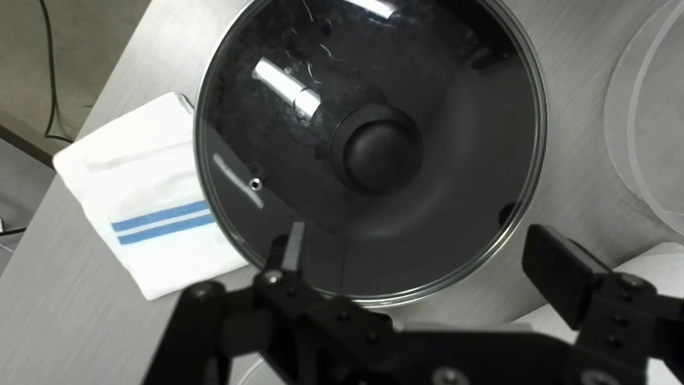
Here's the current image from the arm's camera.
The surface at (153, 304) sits 41 cm from the camera.
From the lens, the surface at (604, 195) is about 39 cm away.
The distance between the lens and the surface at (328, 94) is 27 cm.
